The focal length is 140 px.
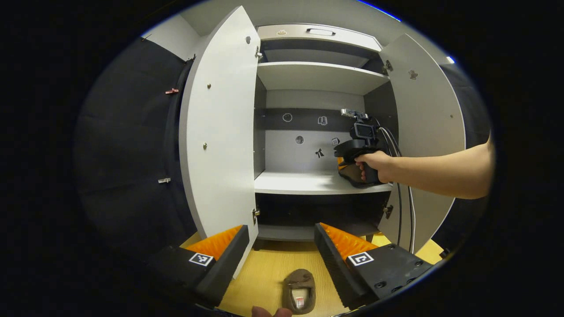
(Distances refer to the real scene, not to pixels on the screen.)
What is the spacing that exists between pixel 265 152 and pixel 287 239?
436 millimetres

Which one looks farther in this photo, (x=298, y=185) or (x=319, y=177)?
(x=319, y=177)

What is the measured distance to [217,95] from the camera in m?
0.184

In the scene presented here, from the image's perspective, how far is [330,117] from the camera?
1.997 feet

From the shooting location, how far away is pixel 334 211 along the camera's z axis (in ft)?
1.802

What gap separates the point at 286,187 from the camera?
41.6cm

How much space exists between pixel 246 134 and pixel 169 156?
0.771 metres

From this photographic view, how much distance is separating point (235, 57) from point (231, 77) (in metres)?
0.063

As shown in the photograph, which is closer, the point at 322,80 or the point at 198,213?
the point at 198,213

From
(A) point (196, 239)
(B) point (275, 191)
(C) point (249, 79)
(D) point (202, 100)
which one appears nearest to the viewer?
(D) point (202, 100)

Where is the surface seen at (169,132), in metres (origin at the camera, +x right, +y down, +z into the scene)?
(-0.754, -0.207, 0.716)

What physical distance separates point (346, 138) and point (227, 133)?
56.6cm

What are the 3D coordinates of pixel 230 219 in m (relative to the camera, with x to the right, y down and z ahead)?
(-0.101, 0.133, 0.242)

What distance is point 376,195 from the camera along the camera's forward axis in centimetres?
44.6

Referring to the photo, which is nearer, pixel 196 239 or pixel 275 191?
pixel 275 191

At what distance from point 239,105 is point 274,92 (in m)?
0.405

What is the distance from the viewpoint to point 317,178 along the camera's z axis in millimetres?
512

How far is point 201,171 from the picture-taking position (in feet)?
0.543

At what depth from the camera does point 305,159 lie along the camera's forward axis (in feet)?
2.128

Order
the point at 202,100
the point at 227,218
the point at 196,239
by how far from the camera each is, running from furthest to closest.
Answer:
the point at 196,239 > the point at 227,218 > the point at 202,100

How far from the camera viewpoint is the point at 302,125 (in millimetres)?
625

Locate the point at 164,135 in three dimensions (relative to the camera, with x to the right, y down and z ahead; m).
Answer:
(-0.779, -0.183, 0.681)

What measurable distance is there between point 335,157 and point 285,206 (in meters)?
0.352
